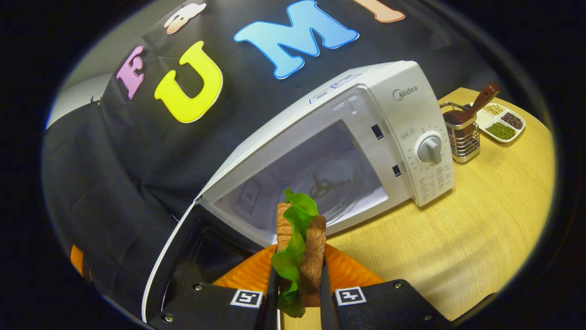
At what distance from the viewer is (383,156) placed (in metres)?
0.207

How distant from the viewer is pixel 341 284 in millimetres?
72

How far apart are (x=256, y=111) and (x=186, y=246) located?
475mm

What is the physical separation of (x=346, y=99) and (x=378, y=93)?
0.037m

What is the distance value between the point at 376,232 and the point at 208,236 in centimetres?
28.1

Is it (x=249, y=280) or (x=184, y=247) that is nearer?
(x=249, y=280)

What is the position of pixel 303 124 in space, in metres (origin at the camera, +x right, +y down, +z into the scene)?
(0.012, -0.052, 0.188)

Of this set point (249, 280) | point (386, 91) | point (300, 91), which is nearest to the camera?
point (249, 280)

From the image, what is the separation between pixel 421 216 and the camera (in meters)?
0.216

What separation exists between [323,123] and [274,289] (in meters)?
0.181

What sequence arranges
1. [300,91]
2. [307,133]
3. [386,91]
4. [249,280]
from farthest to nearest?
1. [300,91]
2. [307,133]
3. [386,91]
4. [249,280]

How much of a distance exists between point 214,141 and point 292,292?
60.0 centimetres

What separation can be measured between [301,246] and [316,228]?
0.021m

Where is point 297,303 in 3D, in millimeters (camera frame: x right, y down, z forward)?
(2, 109, 82)

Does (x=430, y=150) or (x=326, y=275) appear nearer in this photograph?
(x=326, y=275)

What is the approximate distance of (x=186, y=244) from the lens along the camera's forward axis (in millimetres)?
181

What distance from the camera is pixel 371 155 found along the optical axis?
209mm

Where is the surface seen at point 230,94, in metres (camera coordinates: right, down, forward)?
(-0.209, -0.269, 0.501)

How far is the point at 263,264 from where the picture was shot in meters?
0.100

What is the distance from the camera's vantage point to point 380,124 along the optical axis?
179 millimetres

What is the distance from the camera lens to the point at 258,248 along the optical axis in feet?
0.930

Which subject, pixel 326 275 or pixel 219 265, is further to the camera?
pixel 219 265

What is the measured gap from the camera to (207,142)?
57.6 centimetres
